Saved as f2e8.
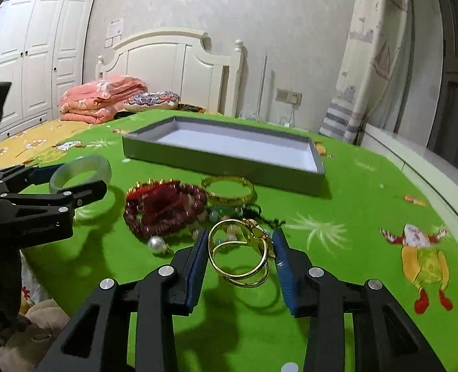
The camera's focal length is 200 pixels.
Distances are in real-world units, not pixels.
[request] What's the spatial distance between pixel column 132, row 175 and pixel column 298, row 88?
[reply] 124.8 cm.
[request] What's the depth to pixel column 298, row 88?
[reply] 114.9 cm.
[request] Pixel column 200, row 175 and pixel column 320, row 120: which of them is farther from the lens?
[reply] Pixel column 320, row 120.
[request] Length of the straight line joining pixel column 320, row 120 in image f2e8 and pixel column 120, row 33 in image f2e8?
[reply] 197.8 cm.
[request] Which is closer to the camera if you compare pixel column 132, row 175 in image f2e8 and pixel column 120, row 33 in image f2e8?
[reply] Pixel column 132, row 175 in image f2e8.
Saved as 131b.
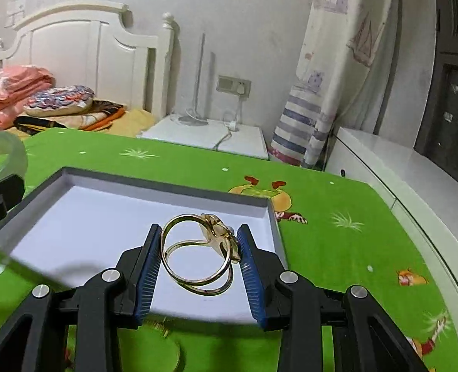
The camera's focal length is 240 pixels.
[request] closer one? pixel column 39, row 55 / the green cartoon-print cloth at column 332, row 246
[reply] The green cartoon-print cloth at column 332, row 246.
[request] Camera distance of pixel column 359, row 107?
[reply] 68.6 cm.
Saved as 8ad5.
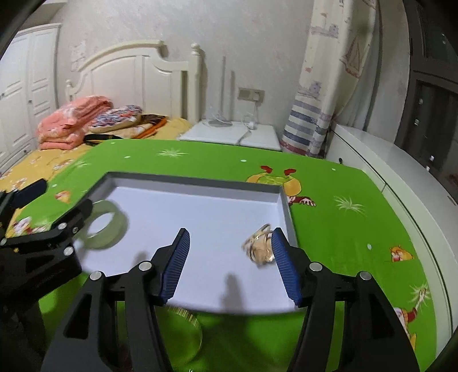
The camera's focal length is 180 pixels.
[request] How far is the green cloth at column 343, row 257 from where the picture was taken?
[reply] 17.7 cm.
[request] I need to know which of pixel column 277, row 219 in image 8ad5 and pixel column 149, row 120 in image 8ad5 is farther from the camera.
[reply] Pixel column 149, row 120 in image 8ad5.
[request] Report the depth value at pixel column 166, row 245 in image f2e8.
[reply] 13.9 cm.
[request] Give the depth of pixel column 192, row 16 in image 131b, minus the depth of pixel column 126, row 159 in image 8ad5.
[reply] 62.6 cm.
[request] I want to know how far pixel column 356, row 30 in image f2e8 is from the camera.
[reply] 66.1 cm.
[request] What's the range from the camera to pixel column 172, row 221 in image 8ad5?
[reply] 21.5 cm.
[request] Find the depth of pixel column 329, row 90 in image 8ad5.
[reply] 50.5 cm.
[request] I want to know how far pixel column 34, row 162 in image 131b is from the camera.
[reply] 31.5 cm.
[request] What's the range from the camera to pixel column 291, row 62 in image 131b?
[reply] 107.4 cm.
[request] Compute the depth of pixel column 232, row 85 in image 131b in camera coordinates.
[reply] 115.3 cm.
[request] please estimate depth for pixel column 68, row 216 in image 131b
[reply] 23.5 cm.
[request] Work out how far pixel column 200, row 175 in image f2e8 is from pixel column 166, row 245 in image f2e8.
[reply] 12.6 cm.
